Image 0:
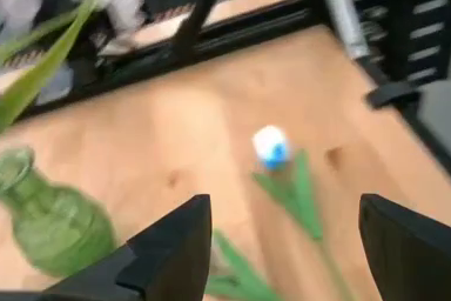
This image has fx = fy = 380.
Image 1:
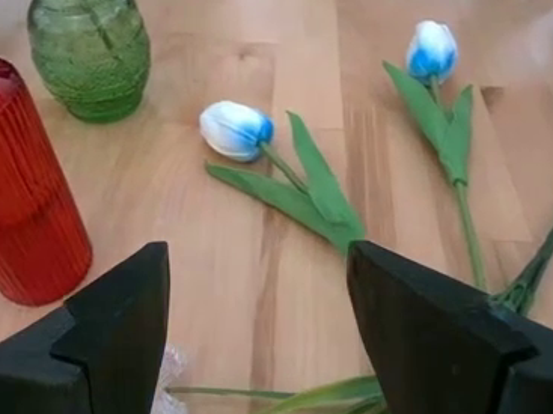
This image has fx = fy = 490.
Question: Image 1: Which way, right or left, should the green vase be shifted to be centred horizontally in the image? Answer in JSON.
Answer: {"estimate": "right"}

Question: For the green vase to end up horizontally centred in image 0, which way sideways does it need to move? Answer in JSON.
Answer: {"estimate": "right"}

